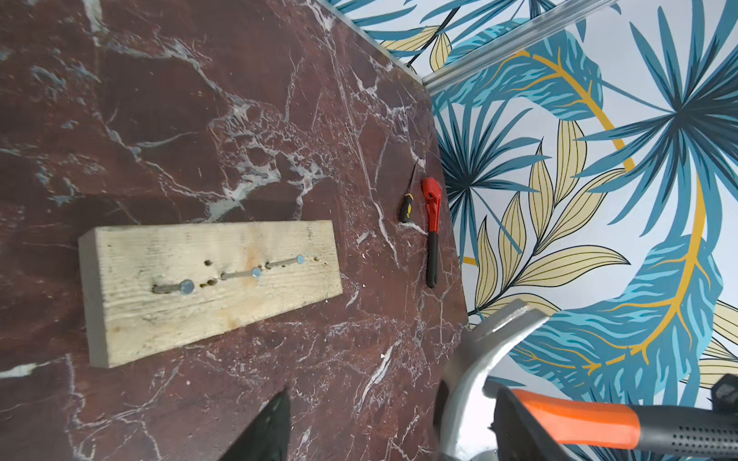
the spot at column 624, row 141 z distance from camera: 56.2 cm
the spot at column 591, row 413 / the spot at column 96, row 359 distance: 30.8 cm
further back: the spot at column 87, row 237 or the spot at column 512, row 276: the spot at column 512, row 276
